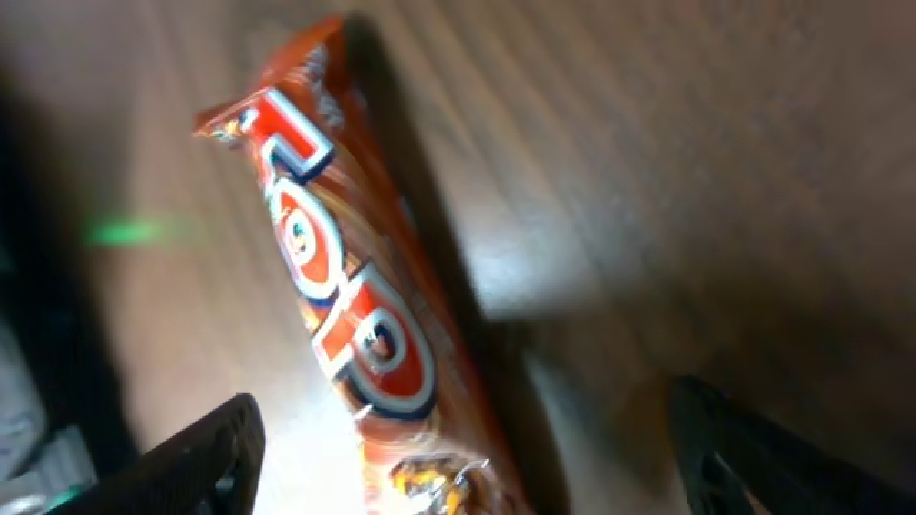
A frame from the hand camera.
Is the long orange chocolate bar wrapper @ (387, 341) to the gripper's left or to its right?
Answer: Left, I think.
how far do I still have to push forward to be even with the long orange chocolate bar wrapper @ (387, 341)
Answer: Still 14 millimeters.
